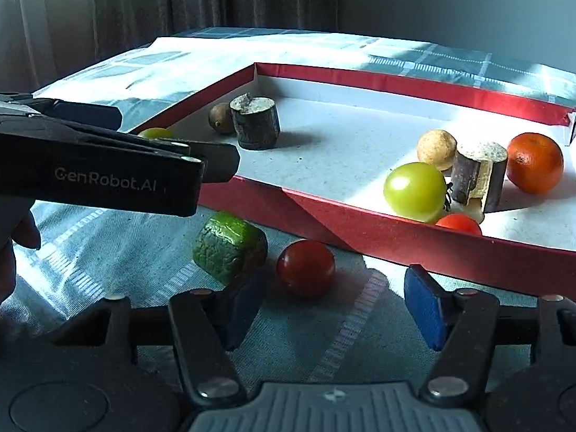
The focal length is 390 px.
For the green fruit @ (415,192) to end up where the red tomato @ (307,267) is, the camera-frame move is 0.054 m to the left, 0.032 m down and 0.030 m back.
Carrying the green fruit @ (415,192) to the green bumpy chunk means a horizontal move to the left in the frame.
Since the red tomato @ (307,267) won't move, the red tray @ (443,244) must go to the left in the image to meet it.
